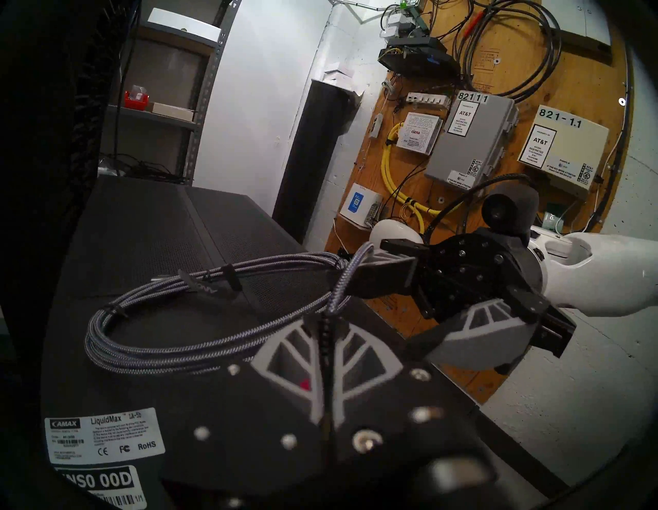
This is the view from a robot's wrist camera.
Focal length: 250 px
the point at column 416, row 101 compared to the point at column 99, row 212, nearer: the point at column 99, row 212
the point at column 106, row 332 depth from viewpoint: 15.9 cm
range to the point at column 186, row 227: 35.7 cm
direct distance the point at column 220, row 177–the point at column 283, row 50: 89.5 cm
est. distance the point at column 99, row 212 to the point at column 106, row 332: 23.6 cm
